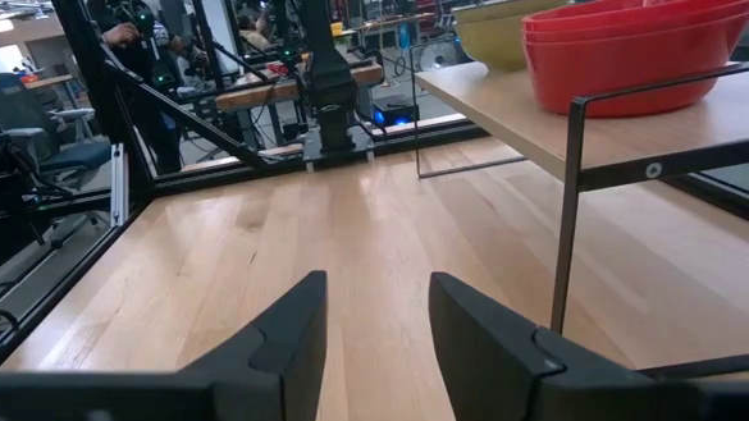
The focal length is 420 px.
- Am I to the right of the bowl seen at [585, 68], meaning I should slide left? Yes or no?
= no
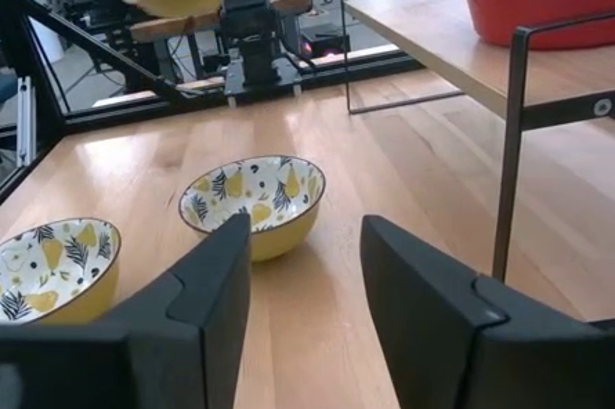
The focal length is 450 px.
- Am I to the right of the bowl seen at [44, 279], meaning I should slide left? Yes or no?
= yes
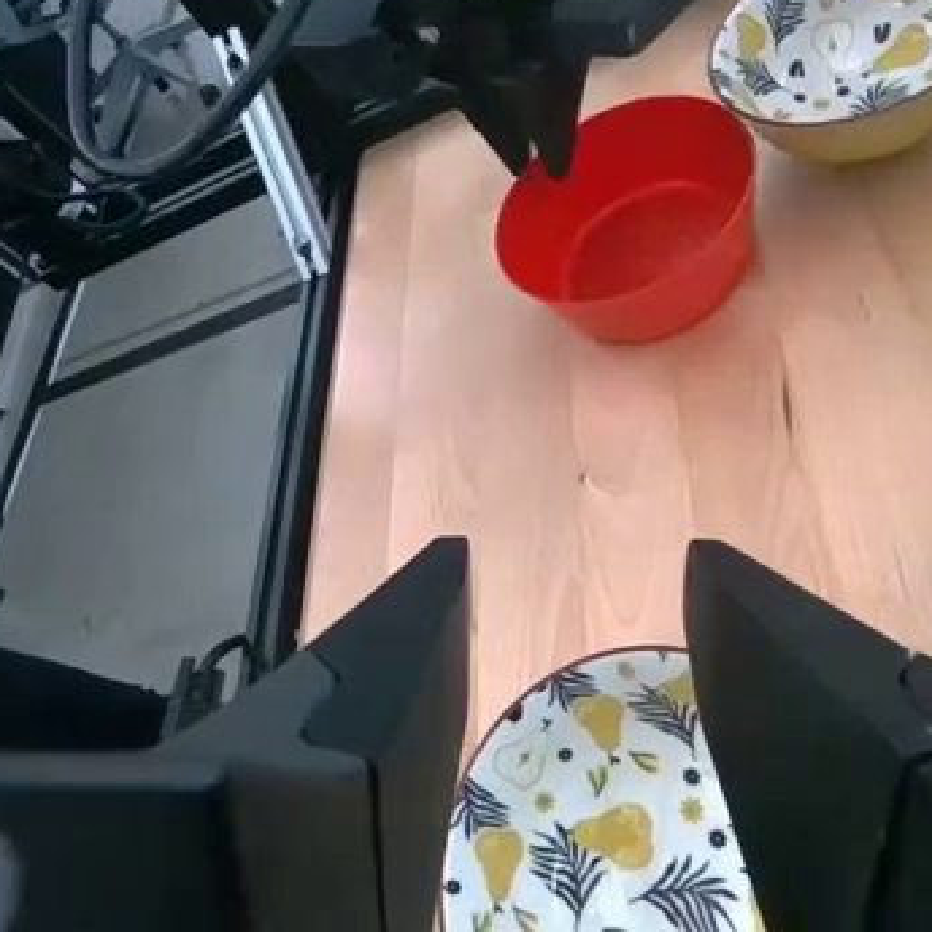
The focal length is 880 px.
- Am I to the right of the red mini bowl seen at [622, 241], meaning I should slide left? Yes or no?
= no
